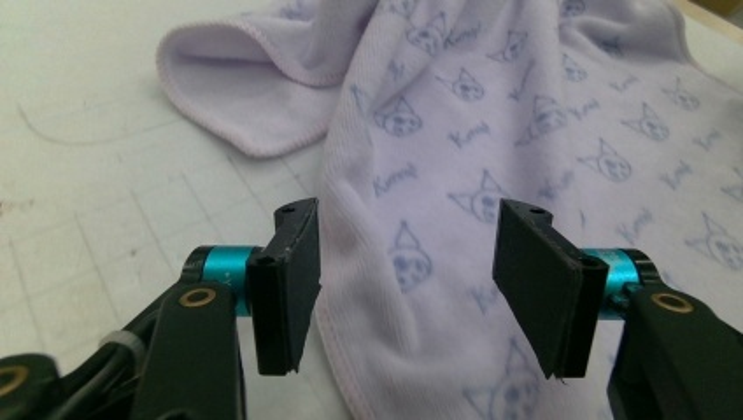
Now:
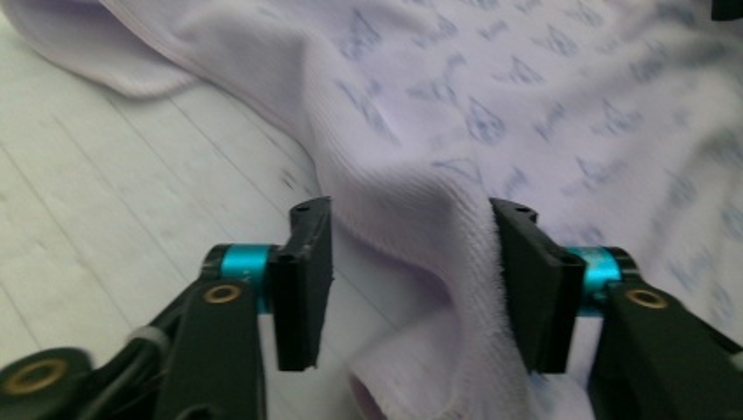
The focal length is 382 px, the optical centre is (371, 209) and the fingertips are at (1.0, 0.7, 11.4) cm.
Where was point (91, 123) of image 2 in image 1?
[213, 181]
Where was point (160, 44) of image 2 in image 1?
[290, 101]
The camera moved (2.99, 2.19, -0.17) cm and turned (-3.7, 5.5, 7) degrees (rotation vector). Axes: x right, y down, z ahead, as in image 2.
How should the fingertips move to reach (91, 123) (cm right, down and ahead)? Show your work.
In image 1: (213, 181)
Lens distortion: small
Without the rotation = (213, 181) rotated by (3.7, -5.5, -7) degrees = (163, 177)
Parallax in x = 163 - 91 = 72 px
Pixels from centre = 163 - 371 = -208 px
Depth = (focal length * move right - pixels from centre * move ahead) / parallax = (382 * 2.99 - (-208) * (-0.17)) / 72 = (1142.18 - 35.36) / 72 = 1106.82 / 72 = 15.4 cm
Right of the camera: about -11.5 cm
Down from the camera: about -3.5 cm
Offset = (right, down, depth) - fingertips = (-11.5, -3.5, 15.4) - (1.0, 0.7, 11.4) = (-12.5, -4.2, 4.0) cm
Would closing now pinch that exact spot? no
